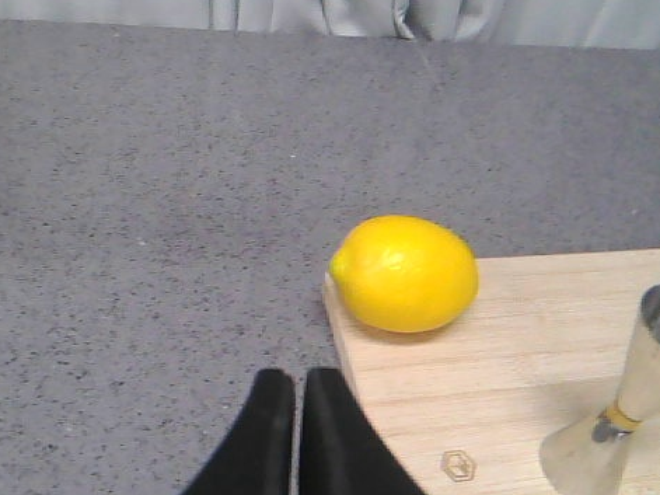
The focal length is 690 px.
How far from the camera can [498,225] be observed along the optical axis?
0.53 meters

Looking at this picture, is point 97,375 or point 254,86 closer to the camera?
point 97,375

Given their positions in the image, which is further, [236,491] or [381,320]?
[381,320]

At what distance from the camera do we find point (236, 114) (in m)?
0.57

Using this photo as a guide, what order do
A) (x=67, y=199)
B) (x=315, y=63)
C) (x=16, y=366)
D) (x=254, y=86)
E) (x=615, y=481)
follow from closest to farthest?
1. (x=615, y=481)
2. (x=16, y=366)
3. (x=67, y=199)
4. (x=254, y=86)
5. (x=315, y=63)

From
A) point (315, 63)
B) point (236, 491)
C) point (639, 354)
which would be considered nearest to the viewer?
point (236, 491)

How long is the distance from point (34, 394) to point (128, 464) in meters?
0.07

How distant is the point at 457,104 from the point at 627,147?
154mm

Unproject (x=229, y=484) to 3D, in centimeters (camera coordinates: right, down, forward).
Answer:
(-1.1, 2.6, 7.8)

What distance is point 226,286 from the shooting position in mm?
437

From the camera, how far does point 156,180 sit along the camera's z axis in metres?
0.50

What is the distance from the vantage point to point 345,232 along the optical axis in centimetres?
49.2

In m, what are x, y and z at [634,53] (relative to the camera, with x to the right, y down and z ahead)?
(0.331, -0.212, 0.768)

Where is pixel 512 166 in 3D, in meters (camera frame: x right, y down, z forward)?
(0.152, -0.068, 0.583)

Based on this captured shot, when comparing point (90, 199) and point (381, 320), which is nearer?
point (381, 320)

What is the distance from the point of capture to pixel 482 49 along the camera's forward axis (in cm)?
72.4

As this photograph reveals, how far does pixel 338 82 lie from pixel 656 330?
0.40m

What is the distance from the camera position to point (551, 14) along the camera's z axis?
2.460ft

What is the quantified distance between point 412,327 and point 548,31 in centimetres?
51.1

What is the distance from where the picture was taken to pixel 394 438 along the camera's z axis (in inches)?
14.20

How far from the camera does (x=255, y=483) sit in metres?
0.08

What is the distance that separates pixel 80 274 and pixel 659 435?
13.63 inches

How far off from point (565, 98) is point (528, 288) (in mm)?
296
